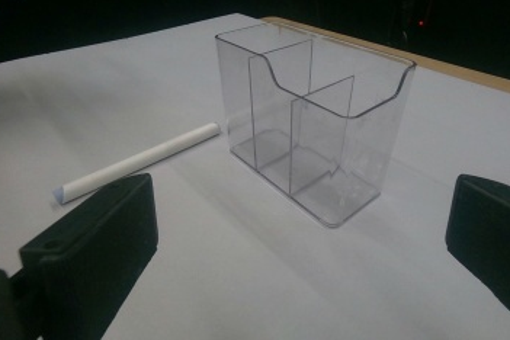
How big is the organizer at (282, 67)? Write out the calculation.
Physical span ≈ 12.8 cm
Edges: (224, 102), (391, 149)
Apparent span = √((391 - 224)² + (149 - 102)²) = 173 px
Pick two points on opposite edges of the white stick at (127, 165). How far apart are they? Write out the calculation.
Physical span ≈ 14.3 cm
Edges: (55, 198), (217, 125)
Apparent span = √((217 - 55)² + (198 - 125)²) = 178 px
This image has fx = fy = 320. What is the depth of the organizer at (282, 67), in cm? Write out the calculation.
Depth = focal length · physical span / apparent span = 320 · 12.8 / 173 = 23.7 cm
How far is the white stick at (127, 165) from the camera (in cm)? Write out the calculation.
Depth = focal length · physical span / apparent span = 320 · 14.3 / 178 = 25.7 cm
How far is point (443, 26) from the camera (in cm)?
182.3
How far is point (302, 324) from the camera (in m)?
0.163
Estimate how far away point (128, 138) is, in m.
0.305
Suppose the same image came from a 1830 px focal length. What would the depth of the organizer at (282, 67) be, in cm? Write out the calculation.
Depth = focal length · physical span / apparent span = 1830 · 12.8 / 173 = 135.4 cm
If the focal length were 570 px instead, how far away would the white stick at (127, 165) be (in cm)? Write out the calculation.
Depth = focal length · physical span / apparent span = 570 · 14.3 / 178 = 45.8 cm
